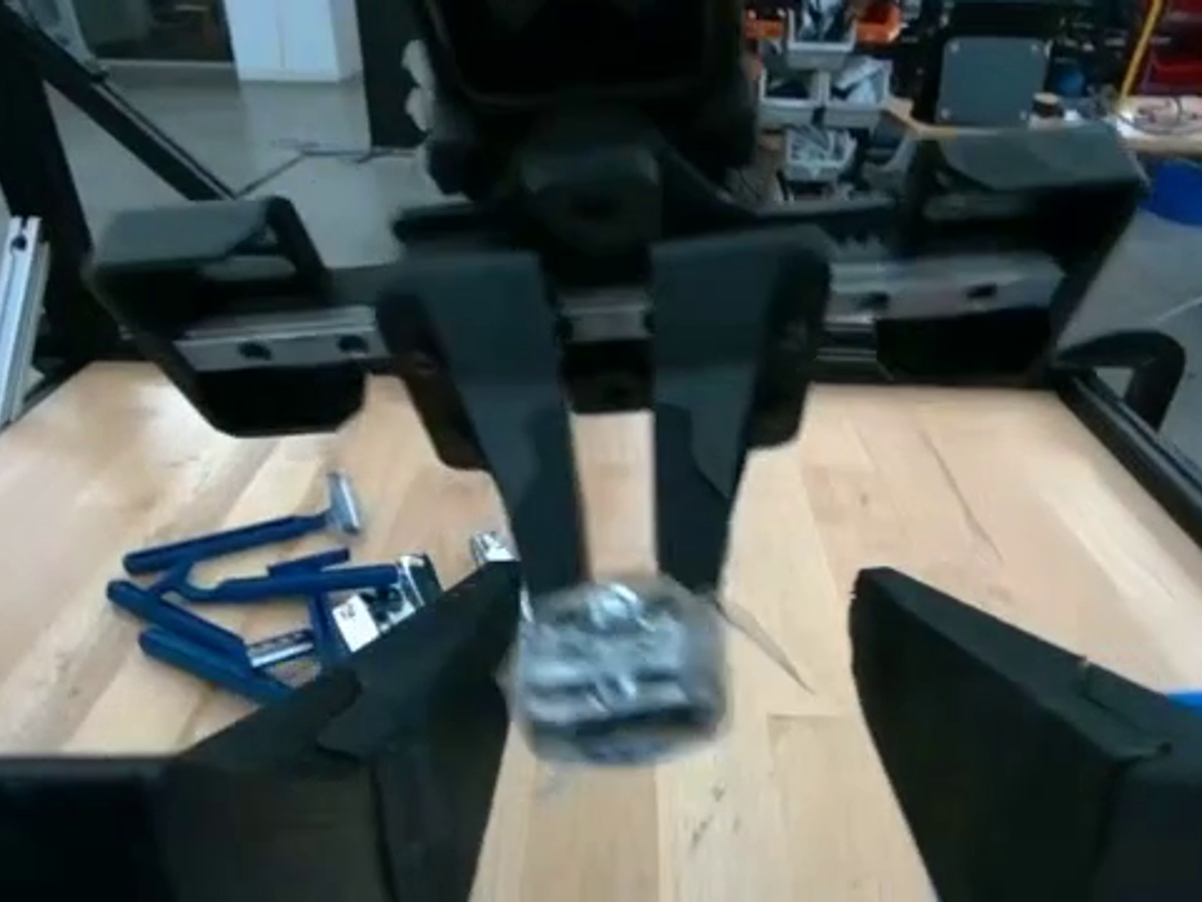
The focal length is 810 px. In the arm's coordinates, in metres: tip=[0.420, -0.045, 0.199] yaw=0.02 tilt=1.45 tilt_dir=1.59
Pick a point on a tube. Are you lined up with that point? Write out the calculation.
Tube: pixel (609, 665)
Going straight down, the gripper lands at: (678, 606)
Error right in the picture ~ -0.009 m
Error up in the picture ~ -0.007 m
Picture right, in the arm's axes = (cos(yaw), sin(yaw)) = (cos(0.02), sin(0.02)) = (1.000, 0.020)
Picture up, in the arm's axes = (-sin(yaw), cos(yaw)) = (-0.020, 1.000)
Move = error right * picture right + error up * picture up = -0.009 * (1.000, 0.020) + (-0.007) * (-0.020, 1.000) = (-0.009, -0.007) m
Target = tip + move = (0.420, -0.045) + (-0.009, -0.007) = (0.411, -0.052) m
Distance to move = sqrt((-0.009)**2 + (-0.007)**2) = 0.011 m
Lined up (within 0.02 m)? 0.011 < 0.02, so yes
